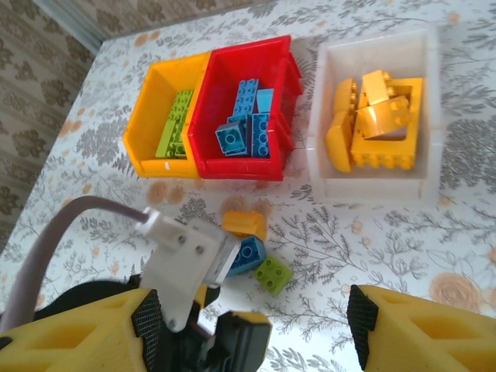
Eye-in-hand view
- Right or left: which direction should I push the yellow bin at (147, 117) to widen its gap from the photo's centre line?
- left
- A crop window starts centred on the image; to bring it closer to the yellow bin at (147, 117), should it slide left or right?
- left
